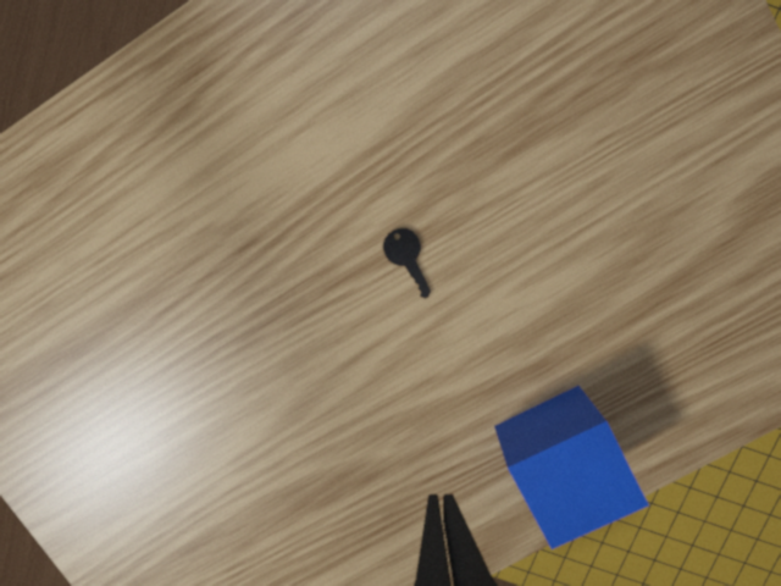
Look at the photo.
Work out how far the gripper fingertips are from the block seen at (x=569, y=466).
250 mm from the fingertips.
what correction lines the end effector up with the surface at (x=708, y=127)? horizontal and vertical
188 mm right and 101 mm up, roughly.
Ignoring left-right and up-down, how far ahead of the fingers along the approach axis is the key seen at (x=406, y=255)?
272 mm along the approach axis.
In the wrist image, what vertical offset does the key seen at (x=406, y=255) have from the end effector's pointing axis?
Just 20 mm up.
